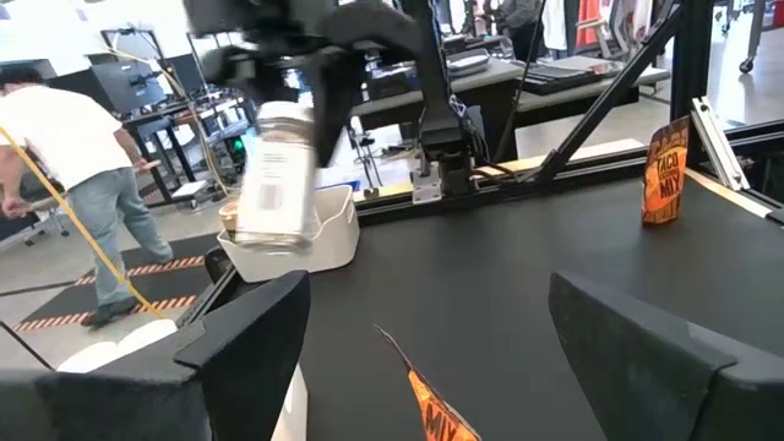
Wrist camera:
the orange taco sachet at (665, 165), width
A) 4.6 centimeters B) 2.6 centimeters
A)
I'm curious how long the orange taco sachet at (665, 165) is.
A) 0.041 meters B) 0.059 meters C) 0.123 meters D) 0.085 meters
C)
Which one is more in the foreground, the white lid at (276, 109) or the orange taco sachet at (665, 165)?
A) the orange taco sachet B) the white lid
B)
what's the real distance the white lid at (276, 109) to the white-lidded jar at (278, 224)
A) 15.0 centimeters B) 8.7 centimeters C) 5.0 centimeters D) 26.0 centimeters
B)
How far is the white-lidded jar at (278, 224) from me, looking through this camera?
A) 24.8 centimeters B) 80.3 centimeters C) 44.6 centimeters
A)
